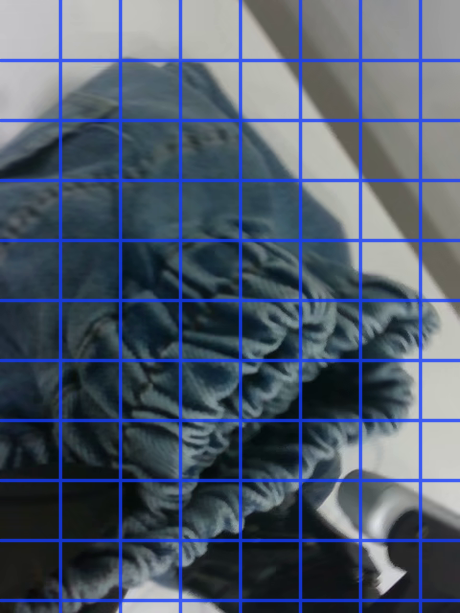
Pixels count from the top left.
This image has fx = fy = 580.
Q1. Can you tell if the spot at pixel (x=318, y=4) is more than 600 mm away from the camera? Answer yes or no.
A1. no

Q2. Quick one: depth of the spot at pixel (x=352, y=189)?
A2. 380 mm

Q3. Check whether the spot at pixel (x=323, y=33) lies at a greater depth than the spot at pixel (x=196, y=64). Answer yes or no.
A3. yes

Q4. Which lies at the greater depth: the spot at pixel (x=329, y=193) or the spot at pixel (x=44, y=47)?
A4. the spot at pixel (x=329, y=193)

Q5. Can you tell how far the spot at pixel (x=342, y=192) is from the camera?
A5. 378 mm

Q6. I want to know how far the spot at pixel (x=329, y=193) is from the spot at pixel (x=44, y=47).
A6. 184 mm

